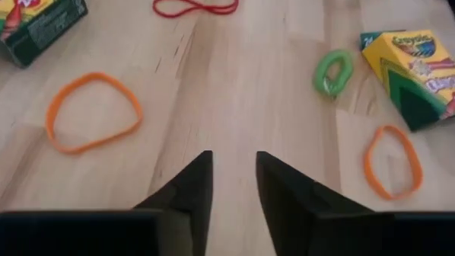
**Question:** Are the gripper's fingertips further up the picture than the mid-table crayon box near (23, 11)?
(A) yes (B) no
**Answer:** (B)

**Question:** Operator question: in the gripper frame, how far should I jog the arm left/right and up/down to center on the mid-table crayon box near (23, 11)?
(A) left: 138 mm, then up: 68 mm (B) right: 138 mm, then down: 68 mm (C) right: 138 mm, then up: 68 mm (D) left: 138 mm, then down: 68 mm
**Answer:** (A)

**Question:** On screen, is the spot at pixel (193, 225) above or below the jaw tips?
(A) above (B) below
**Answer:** (B)

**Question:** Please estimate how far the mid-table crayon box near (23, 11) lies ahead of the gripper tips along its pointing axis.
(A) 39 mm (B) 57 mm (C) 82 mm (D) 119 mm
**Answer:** (C)

